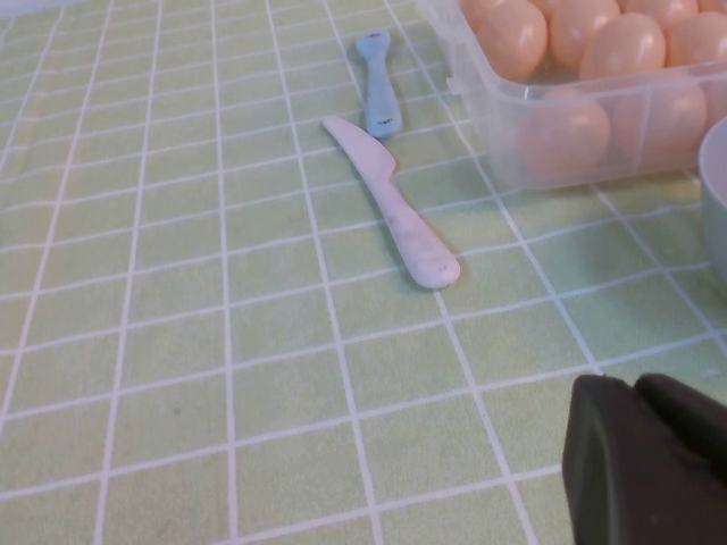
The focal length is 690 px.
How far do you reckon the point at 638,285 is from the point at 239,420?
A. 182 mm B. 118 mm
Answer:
A.
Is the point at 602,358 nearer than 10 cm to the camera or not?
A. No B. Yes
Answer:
A.
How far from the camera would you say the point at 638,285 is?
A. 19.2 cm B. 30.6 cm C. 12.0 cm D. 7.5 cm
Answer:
B.
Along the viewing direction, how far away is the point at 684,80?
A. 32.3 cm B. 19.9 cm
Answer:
A.
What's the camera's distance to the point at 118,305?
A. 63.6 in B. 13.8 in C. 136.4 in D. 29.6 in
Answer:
B.
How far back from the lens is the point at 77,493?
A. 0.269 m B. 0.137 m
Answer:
A.
